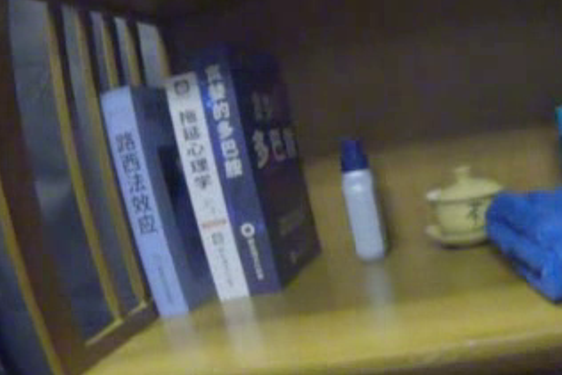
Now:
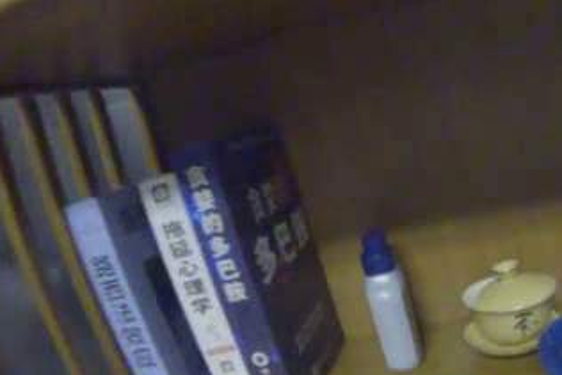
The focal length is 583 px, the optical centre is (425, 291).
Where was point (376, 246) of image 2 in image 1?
[353, 146]
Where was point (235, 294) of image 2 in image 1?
[233, 170]
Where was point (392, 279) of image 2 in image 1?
[365, 177]
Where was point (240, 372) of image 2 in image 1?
[229, 244]
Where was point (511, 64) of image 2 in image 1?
[472, 19]
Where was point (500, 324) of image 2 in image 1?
[455, 214]
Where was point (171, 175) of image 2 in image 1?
[192, 73]
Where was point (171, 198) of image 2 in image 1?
[190, 91]
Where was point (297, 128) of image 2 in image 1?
[293, 66]
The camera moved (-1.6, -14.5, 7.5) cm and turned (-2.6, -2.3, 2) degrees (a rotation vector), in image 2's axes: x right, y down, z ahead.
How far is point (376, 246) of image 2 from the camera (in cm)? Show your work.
In image 1: (353, 146)
Lens distortion: too large to triangulate
Depth ≈ 49.4 cm
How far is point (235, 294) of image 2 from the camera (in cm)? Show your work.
In image 1: (233, 170)
Lens distortion: too large to triangulate
Depth ≈ 43.1 cm
